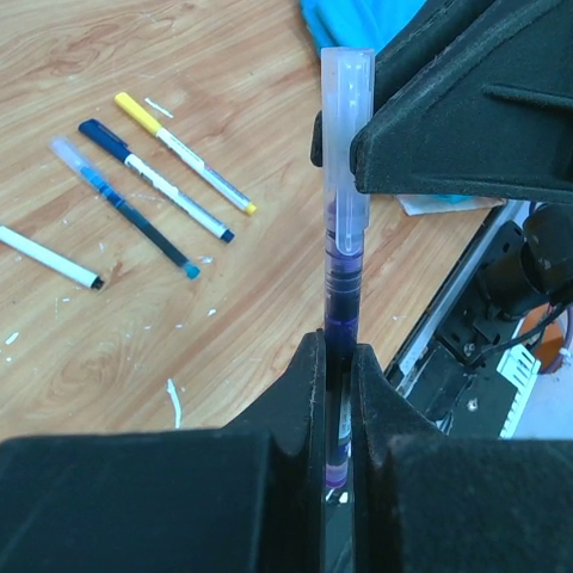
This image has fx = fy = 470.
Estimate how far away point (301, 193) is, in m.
0.429
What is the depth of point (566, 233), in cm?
37.5
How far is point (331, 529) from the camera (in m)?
0.090
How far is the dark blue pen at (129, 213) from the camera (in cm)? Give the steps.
Real size ≈ 14.4 cm
Opposite edges: (55, 139), (194, 277)
Size in pixels = sqrt((194 - 55)^2 + (277 - 139)^2) = 196 px
Depth = focal length * real size / size in pixels = 470 * 14.4 / 196 = 34.5 cm
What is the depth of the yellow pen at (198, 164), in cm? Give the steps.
Real size ≈ 14.2 cm
Opposite edges: (117, 94), (252, 211)
Size in pixels = sqrt((252 - 117)^2 + (211 - 94)^2) = 179 px
Depth = focal length * real size / size in pixels = 470 * 14.2 / 179 = 37.3 cm
